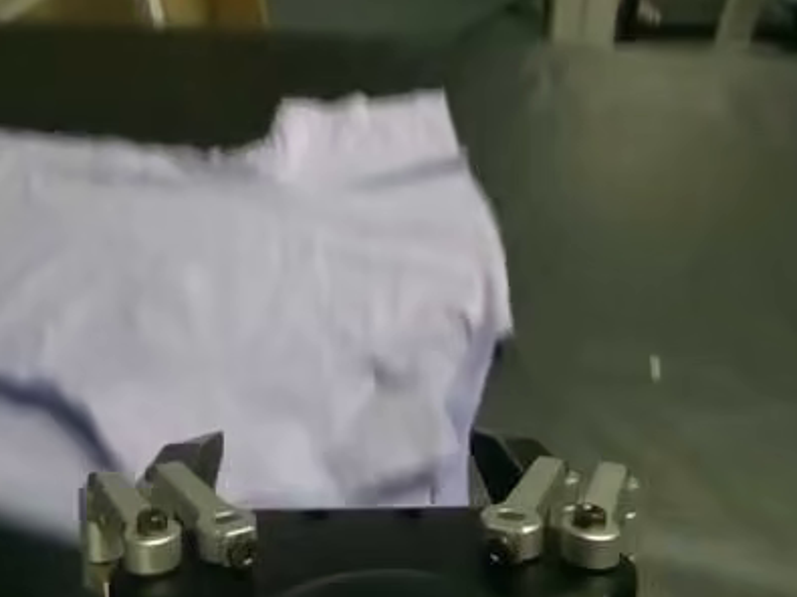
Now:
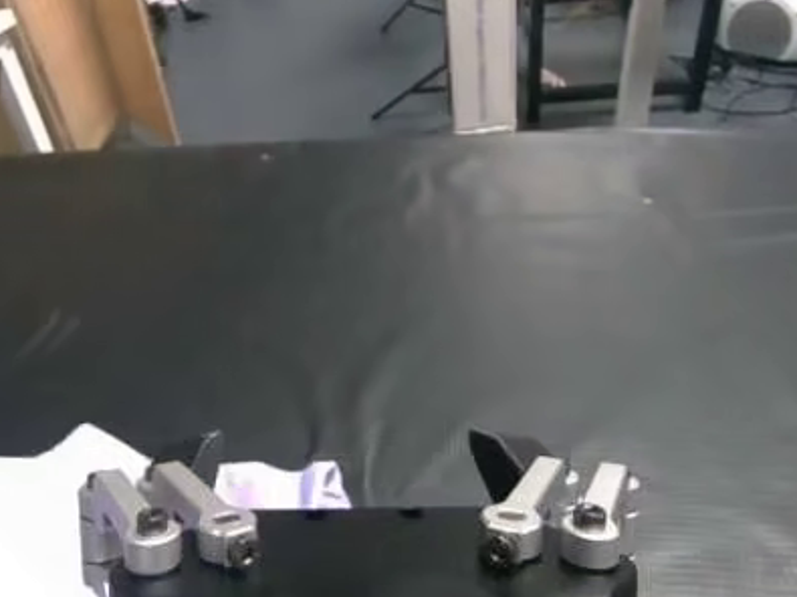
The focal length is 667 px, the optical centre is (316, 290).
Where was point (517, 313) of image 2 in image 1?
[612, 188]
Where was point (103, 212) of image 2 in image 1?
[268, 82]
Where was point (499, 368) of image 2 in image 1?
[595, 223]
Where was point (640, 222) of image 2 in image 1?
[722, 131]
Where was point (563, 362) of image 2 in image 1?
[645, 223]
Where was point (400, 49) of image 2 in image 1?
out of view
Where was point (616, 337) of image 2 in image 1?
[688, 211]
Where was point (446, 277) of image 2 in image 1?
[558, 157]
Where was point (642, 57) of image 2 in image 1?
out of view
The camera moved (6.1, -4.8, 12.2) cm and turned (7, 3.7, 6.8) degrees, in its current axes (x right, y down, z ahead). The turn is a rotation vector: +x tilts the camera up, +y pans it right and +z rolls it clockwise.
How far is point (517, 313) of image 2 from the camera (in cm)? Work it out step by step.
Same point in image 1: (612, 188)
Lens distortion: small
With the camera's turn undone = (612, 188) rotated by (-7, -3.7, -6.8) degrees = (549, 241)
Shift in y = 241 - 313 = -72 px
Pixels from centre = 241 - 290 = -49 px
Depth = (focal length * move down - pixels from centre * move ahead) / shift = (667 * (-4.8) - (-49) * 12.2) / (-72) = (-3201.6 - (-597.8)) / (-72) = -2603.8 / (-72) = 36.2 cm
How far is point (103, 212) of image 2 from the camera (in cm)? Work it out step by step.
Same point in image 1: (268, 82)
Lens distortion: small
With the camera's turn undone = (268, 82) rotated by (-7, -3.7, -6.8) degrees = (207, 177)
Shift in x = 207 - 103 = 104 px
Pixels from centre = 207 - 316 = -109 px
Depth = (focal length * move right - pixels from centre * move ahead) / shift = (667 * 6.1 - (-109) * 12.2) / 104 = (4068.7 - (-1329.8)) / 104 = 5398.5 / 104 = 51.9 cm
